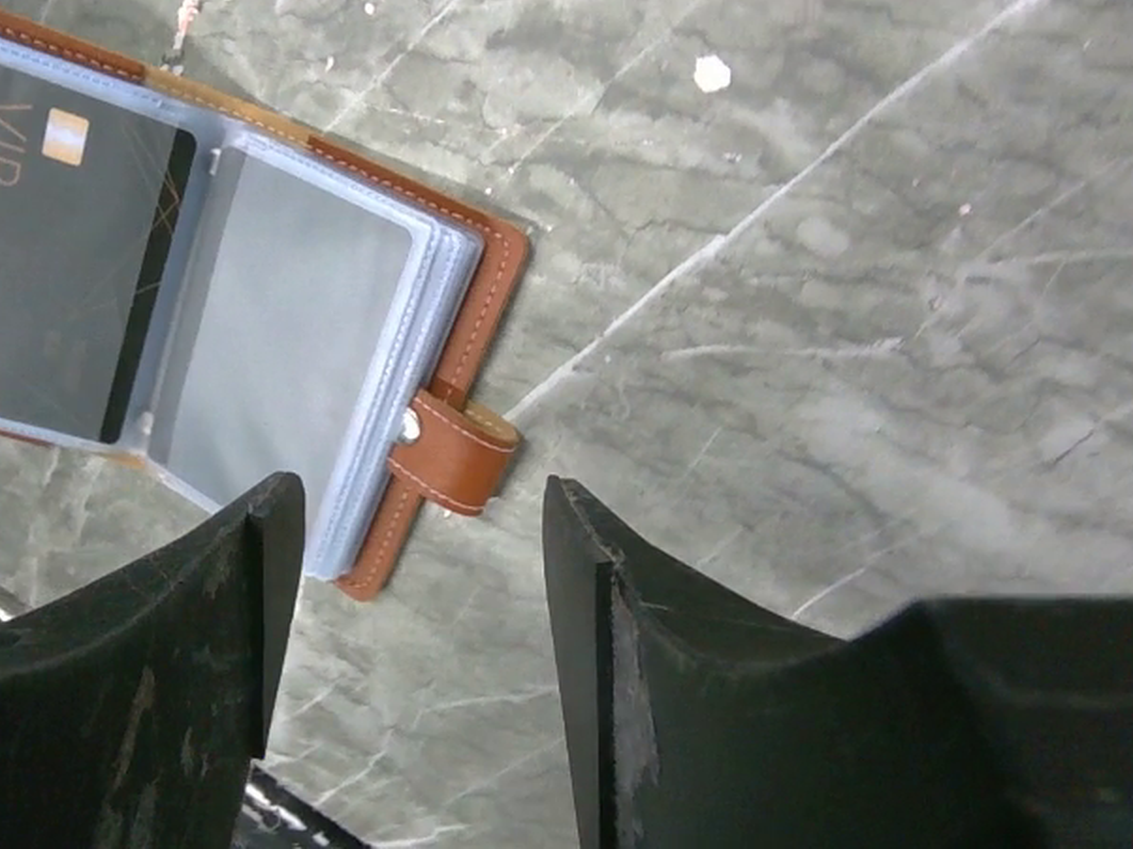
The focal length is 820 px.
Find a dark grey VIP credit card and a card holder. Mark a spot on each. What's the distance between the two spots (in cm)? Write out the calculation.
Dark grey VIP credit card: pixel (59, 172), depth ≈ 18.2 cm
Card holder: pixel (219, 398), depth ≈ 20.9 cm
Difference across the image ≈ 5.8 cm
Depth difference = 20.9 - 18.2 = 2.7 cm
Total distance = √(difference across the image² + depth difference²) = √(5.8² + 2.7²) = 6.4 cm
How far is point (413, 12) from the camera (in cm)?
18.0
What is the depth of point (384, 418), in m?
0.192
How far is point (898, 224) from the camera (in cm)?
16.1
